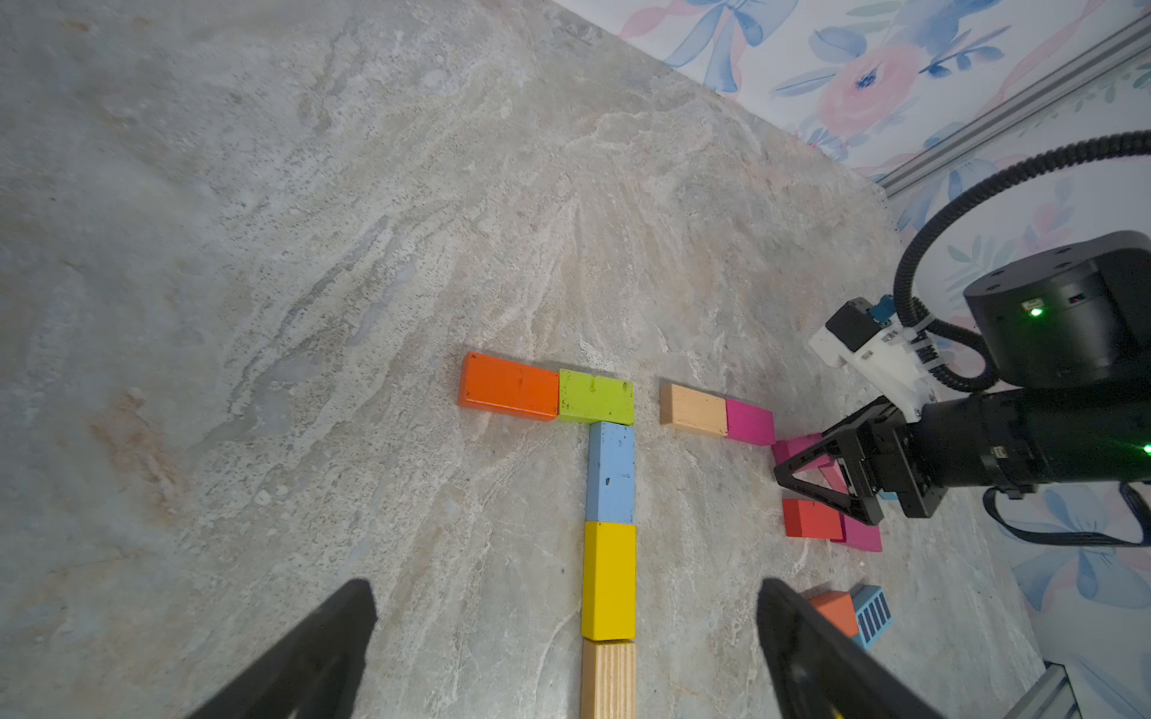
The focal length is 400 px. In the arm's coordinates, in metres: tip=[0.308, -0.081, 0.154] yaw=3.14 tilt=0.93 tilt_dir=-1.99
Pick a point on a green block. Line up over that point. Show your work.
Green block: at (593, 398)
Spot straight below the gripper: (439, 557)
Offset right in the image ≈ 0.089 m
Offset up in the image ≈ 0.089 m
Image right, in the arm's axes = (cos(yaw), sin(yaw)) = (cos(3.14), sin(3.14)) = (-1.000, 0.002)
Image up, in the arm's axes = (-sin(yaw), cos(yaw)) = (-0.002, -1.000)
Move = offset right × image right + offset up × image up = 0.089 × (-1.000, 0.002) + 0.089 × (-0.002, -1.000) = (-0.089, -0.089) m
Target = tip + move = (0.308, -0.081) + (-0.089, -0.089) = (0.219, -0.170) m
Distance to move = √((-0.089)² + (-0.089)²) = 0.126 m
Lined up before moving (within 0.02 m)? 0.126 ≥ 0.02, so no
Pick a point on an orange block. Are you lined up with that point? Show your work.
Orange block: at (509, 387)
Spot straight below the gripper: (439, 557)
Offset right in the image ≈ 0.030 m
Offset up in the image ≈ 0.087 m
Image right, in the arm's axes = (cos(yaw), sin(yaw)) = (cos(3.14), sin(3.14)) = (-1.000, 0.002)
Image up, in the arm's axes = (-sin(yaw), cos(yaw)) = (-0.002, -1.000)
Move = offset right × image right + offset up × image up = 0.030 × (-1.000, 0.002) + 0.087 × (-0.002, -1.000) = (-0.030, -0.087) m
Target = tip + move = (0.308, -0.081) + (-0.030, -0.087) = (0.278, -0.168) m
Distance to move = √((-0.030)² + (-0.087)²) = 0.092 m
Lined up (within 0.02 m)? 0.092 ≥ 0.02, so no
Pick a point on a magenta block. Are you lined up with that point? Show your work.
Magenta block: at (749, 420)
Spot straight below the gripper: (439, 557)
Offset right in the image ≈ 0.243 m
Offset up in the image ≈ 0.090 m
Image right, in the arm's axes = (cos(yaw), sin(yaw)) = (cos(3.14), sin(3.14)) = (-1.000, 0.002)
Image up, in the arm's axes = (-sin(yaw), cos(yaw)) = (-0.002, -1.000)
Move = offset right × image right + offset up × image up = 0.243 × (-1.000, 0.002) + 0.090 × (-0.002, -1.000) = (-0.243, -0.090) m
Target = tip + move = (0.308, -0.081) + (-0.243, -0.090) = (0.065, -0.171) m
Distance to move = √((-0.243)² + (-0.090)²) = 0.259 m
Lined up (within 0.02 m)? 0.259 ≥ 0.02, so no
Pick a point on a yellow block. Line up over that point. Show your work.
Yellow block: at (609, 540)
Spot straight below the gripper: (439, 557)
Offset right in the image ≈ 0.099 m
Offset up in the image ≈ 0.005 m
Image right, in the arm's axes = (cos(yaw), sin(yaw)) = (cos(3.14), sin(3.14)) = (-1.000, 0.002)
Image up, in the arm's axes = (-sin(yaw), cos(yaw)) = (-0.002, -1.000)
Move = offset right × image right + offset up × image up = 0.099 × (-1.000, 0.002) + 0.005 × (-0.002, -1.000) = (-0.099, -0.005) m
Target = tip + move = (0.308, -0.081) + (-0.099, -0.005) = (0.209, -0.086) m
Distance to move = √((-0.099)² + (-0.005)²) = 0.099 m
Lined up before moving (within 0.02 m)? 0.099 ≥ 0.02, so no
